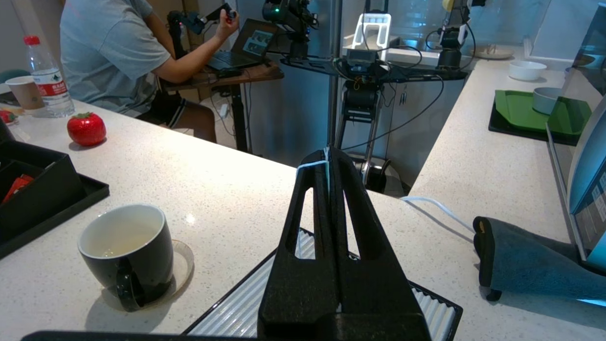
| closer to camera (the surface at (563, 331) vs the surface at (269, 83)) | the surface at (563, 331) |
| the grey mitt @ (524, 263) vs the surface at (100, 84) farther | the surface at (100, 84) |
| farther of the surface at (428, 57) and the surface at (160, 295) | the surface at (428, 57) |
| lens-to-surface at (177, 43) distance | 133.2 centimeters |
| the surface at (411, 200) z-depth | 53.7 centimeters |
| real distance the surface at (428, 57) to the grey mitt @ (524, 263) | 122.6 centimeters |
